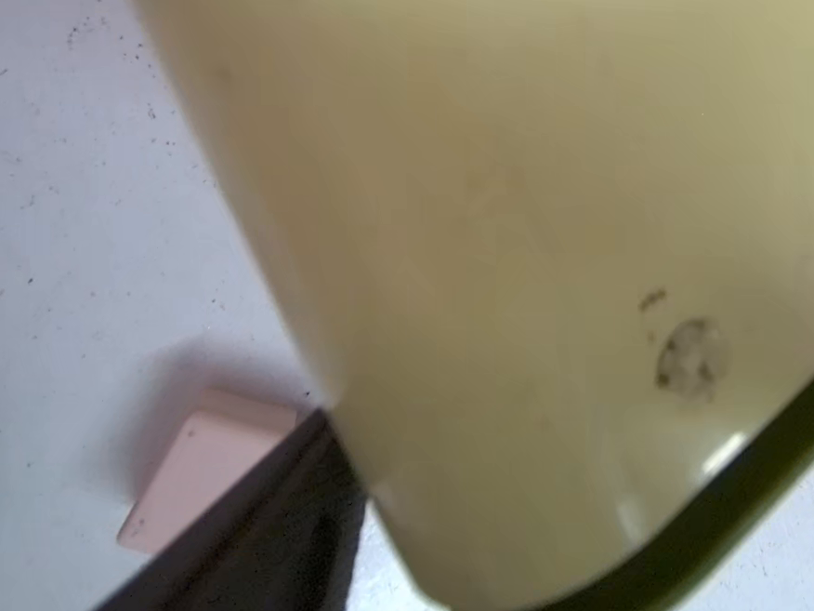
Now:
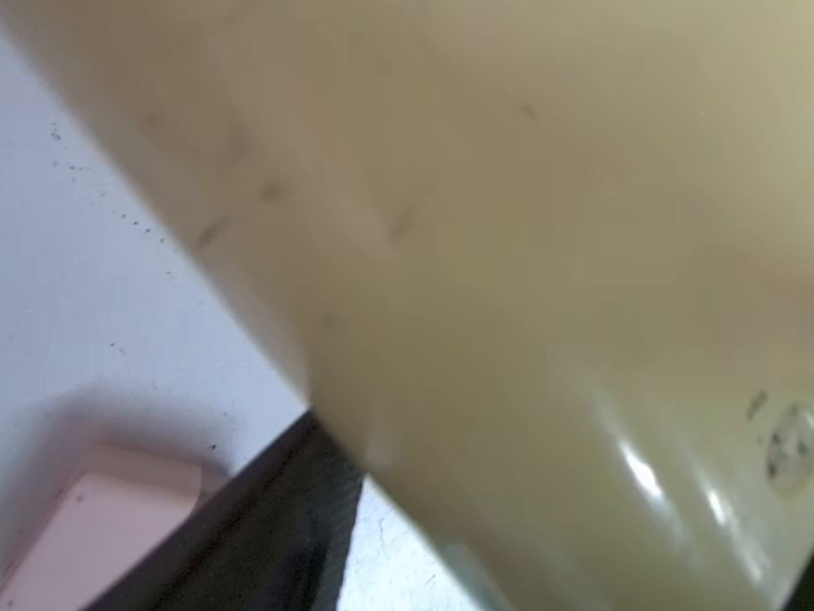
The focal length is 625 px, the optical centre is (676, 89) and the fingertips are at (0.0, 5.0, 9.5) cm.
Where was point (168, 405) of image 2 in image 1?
[265, 356]
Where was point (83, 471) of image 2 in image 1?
[192, 410]
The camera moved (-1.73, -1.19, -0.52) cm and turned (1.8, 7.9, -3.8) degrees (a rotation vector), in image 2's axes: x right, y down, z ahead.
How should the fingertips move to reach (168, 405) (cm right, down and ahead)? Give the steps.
Same point in image 1: (265, 356)
Lens distortion: small
Without the rotation = (265, 356) rotated by (-1.8, -7.9, 3.8) degrees = (100, 377)
Disparity in x = 100 - 168 = -68 px
Pixels from centre = 100 - 676 = -576 px
Depth = (focal length * move right - pixels from centre * move ahead) / disparity = (625 * (-1.73) - (-576) * (-0.52)) / (-68) = (-1081.25 - 299.52) / (-68) = -1380.77 / (-68) = 20.3 cm
Right of the camera ~ -16.6 cm
Down from the camera ~ 9.6 cm
Offset = (right, down, depth) - fingertips = (-16.6, 9.6, 20.3) - (0.0, 5.0, 9.5) = (-16.6, 4.6, 10.8) cm
Would closing now pinch that exact spot? no
